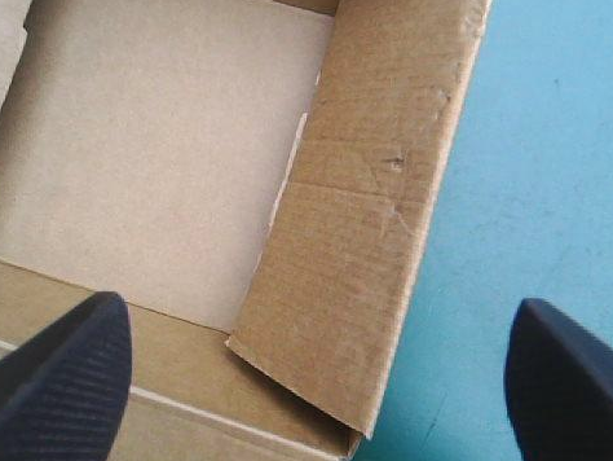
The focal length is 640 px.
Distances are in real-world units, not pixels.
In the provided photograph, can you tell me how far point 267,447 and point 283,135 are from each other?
6.70 inches

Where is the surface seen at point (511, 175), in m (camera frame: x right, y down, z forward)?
(0.106, -0.028, 0.329)

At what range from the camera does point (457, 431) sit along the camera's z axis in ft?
1.074

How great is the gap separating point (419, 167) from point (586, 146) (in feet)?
0.484

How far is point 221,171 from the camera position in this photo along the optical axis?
0.342 m

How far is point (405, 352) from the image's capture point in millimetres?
331

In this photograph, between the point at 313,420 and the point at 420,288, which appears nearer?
the point at 313,420

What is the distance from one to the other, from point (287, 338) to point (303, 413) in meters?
0.029

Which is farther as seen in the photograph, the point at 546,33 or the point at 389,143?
the point at 546,33

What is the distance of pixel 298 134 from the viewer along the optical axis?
0.332 meters

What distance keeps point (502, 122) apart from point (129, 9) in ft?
0.693

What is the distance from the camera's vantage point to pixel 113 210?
1.134 ft

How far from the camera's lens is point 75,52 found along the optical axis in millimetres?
349

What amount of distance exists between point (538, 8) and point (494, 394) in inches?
7.87

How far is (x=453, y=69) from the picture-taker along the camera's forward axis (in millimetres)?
223

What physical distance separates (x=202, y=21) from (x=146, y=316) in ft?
0.524

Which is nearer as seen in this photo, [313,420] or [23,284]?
[313,420]

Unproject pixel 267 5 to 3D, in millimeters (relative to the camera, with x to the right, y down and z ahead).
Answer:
(-22, -122, 340)

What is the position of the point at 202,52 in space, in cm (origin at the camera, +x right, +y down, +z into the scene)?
(-5.7, -9.7, 34.3)

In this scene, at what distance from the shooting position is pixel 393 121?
0.796 feet

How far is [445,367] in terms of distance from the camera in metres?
0.329
